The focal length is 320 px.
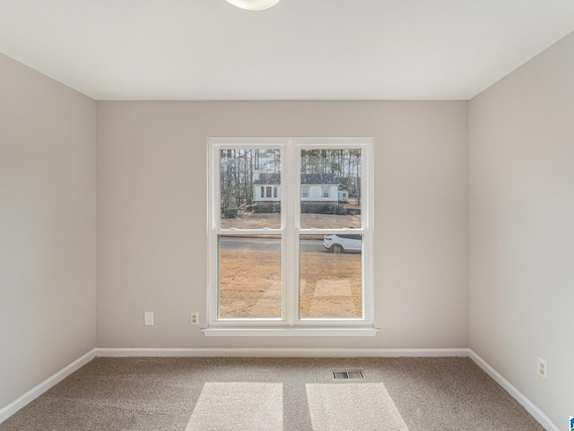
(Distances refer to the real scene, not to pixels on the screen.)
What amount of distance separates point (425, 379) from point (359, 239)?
1.32m

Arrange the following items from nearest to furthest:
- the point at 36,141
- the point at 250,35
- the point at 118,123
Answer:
the point at 250,35 → the point at 36,141 → the point at 118,123

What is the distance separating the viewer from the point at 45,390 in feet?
8.38

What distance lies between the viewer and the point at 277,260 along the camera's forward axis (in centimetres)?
325

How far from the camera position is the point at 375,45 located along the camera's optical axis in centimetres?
208

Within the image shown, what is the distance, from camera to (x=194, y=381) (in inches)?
107

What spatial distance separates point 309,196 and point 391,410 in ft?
6.31

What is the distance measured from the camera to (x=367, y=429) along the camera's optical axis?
7.04 feet

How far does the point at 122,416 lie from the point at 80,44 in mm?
2524

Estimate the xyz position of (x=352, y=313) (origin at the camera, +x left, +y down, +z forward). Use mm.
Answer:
(-654, 977, 3228)

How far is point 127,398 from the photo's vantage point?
8.11 feet

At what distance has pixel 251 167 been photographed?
128 inches

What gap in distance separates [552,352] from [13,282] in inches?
146

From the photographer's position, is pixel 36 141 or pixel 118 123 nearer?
pixel 36 141

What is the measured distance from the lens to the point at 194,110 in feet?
10.3

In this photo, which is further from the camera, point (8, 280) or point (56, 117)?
point (56, 117)

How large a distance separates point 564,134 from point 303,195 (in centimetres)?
201

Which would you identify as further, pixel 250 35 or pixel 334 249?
pixel 334 249

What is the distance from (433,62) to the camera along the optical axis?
231cm

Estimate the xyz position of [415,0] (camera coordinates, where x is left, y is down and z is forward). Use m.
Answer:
(-0.64, -1.07, 1.61)

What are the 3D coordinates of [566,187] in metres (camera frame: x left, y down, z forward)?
(-1.71, -0.17, 1.99)

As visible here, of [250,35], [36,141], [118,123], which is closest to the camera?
[250,35]

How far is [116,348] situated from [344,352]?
222 centimetres
